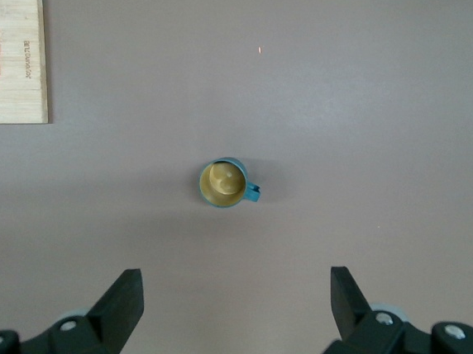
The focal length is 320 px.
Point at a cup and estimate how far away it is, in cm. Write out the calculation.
Pixel: (225, 183)
Edges: (198, 188), (248, 178)
Span in pixels = √((248 - 198)² + (188 - 178)²) = 51 px
Actual span ≈ 9.4 cm
Depth = focal length · actual span / span in pixels = 320 · 9.4 / 51 = 59.0 cm
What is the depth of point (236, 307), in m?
0.655
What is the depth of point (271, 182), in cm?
63.0
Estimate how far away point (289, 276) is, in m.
0.646
